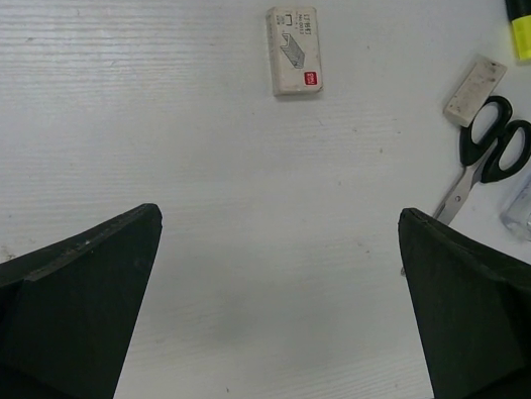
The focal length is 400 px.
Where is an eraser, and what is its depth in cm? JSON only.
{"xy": [469, 99], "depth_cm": 28.8}
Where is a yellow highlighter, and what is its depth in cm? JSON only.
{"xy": [525, 11], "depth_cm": 30.2}
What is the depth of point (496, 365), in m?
0.078
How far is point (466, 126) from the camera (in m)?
0.290
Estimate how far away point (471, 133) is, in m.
0.305
